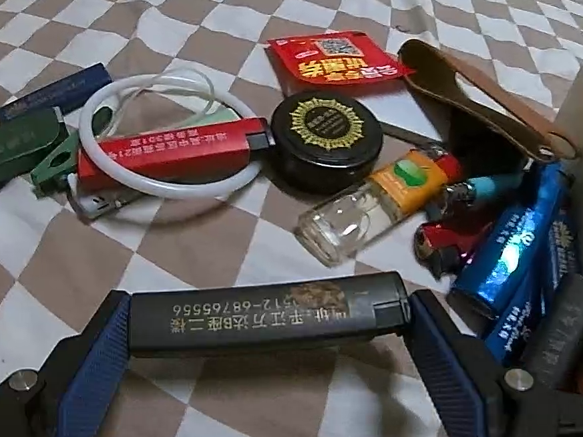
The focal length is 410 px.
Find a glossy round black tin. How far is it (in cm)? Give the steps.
Position in the image: (328, 138)
Edge pixels: (275, 142), (382, 142)
Size in the image = 382 - 275 = 107 px
Actual size ≈ 4.5 cm
Depth = focal length × actual size / size in the image = 410 × 4.5 / 107 = 17.2 cm
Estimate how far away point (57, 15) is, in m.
0.255
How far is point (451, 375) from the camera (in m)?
0.076
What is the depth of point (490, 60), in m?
0.241
